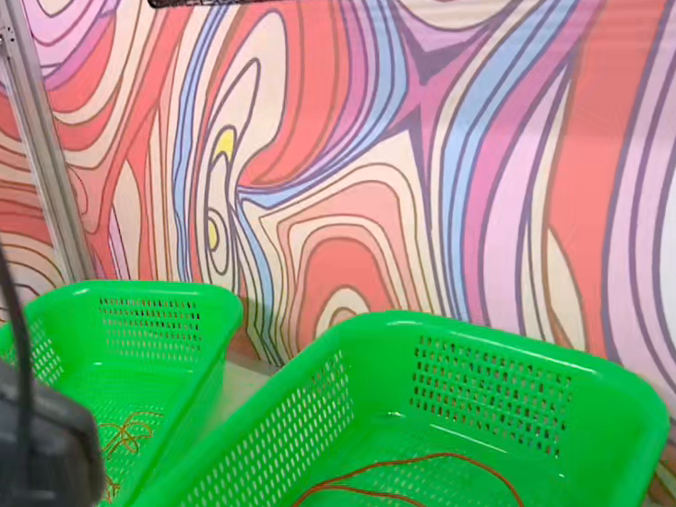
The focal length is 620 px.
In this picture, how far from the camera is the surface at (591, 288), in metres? about 0.530 metres
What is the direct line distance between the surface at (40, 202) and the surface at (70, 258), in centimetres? about 8.7 centimetres
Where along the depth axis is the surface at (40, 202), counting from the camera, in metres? about 0.827 metres
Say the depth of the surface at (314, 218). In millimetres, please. about 648 millimetres
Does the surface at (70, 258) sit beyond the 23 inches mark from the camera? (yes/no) yes
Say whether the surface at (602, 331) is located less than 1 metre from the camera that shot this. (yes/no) yes
